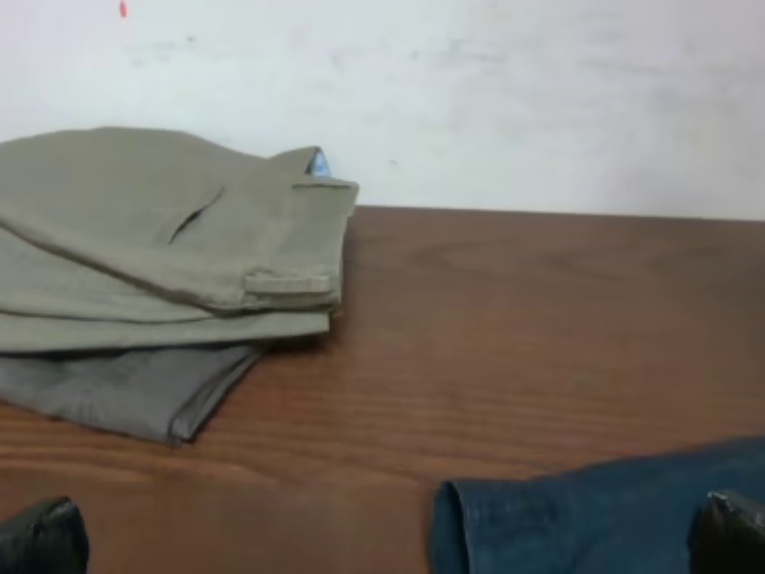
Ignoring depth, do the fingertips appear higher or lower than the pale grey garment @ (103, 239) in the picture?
In the picture, the fingertips appear lower than the pale grey garment @ (103, 239).
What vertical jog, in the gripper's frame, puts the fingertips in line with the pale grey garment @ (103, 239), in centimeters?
Shift 6.4 centimeters down.
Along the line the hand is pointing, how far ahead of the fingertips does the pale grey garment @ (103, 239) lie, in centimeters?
I'd say 29.1 centimeters.
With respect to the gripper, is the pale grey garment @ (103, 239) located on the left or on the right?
left
